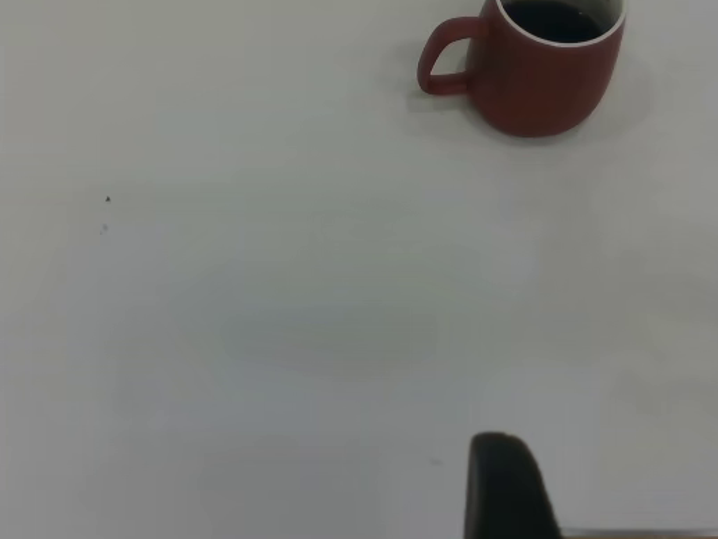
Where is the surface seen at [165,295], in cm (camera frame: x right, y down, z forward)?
(-12.0, 1.6, 52.5)

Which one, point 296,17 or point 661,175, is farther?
point 296,17

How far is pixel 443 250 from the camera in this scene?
54.1 cm

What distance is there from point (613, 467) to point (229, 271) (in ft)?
0.835

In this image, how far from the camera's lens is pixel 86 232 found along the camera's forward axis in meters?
0.545

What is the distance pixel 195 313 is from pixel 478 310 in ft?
0.569

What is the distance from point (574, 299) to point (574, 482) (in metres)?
0.114

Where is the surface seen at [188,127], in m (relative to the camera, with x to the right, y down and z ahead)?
(-0.117, -0.097, 0.585)

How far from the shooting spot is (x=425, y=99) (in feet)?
1.956

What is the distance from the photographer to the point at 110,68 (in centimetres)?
60.7

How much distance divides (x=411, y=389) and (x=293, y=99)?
0.744ft

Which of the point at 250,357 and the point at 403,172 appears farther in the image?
the point at 403,172

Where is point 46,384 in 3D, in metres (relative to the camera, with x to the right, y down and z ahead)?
(-0.183, 0.067, 0.497)

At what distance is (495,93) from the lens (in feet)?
1.821

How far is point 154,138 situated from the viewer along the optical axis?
580 mm

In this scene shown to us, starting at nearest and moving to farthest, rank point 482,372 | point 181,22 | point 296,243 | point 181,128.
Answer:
point 482,372, point 296,243, point 181,128, point 181,22

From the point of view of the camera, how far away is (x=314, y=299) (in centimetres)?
52.4

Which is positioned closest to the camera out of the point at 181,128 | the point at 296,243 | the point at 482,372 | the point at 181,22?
the point at 482,372

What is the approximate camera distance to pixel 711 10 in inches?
24.96

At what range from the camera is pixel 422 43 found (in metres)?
0.619

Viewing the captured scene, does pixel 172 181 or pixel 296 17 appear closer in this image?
pixel 172 181

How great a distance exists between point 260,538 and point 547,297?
223mm

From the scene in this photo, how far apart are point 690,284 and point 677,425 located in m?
0.093
